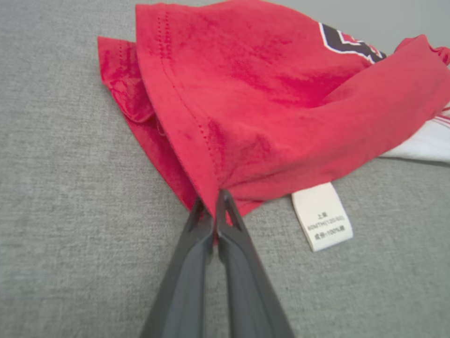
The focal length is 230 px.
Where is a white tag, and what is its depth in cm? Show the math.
Location: (323, 217)
Opposite edges: (311, 188), (333, 244)
Size in pixels = sqrt((333 - 311)^2 + (244 - 188)^2) = 60 px
Physical size ≈ 3.2 cm
Depth = focal length * physical size / size in pixels = 230 * 3.2 / 60 = 12.3 cm
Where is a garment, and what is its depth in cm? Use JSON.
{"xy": [264, 102], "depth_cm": 14.8}
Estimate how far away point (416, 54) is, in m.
0.182
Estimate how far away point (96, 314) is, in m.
0.080
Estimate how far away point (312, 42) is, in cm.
17.6
